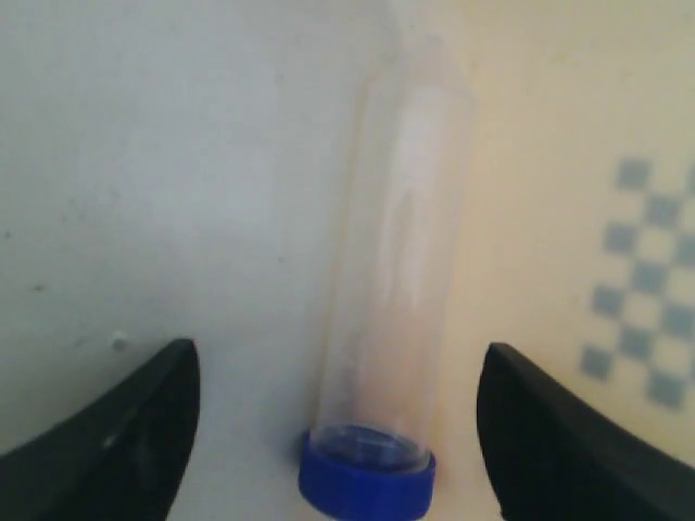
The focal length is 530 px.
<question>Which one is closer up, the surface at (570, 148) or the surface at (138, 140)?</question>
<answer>The surface at (138, 140)</answer>
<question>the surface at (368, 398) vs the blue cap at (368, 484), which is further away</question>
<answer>The surface at (368, 398)</answer>
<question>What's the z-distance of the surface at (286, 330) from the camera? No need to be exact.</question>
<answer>About 131 millimeters</answer>
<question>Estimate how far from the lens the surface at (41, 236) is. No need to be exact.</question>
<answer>About 105 millimeters</answer>
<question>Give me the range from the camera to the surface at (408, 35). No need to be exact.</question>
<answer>About 132 millimeters</answer>
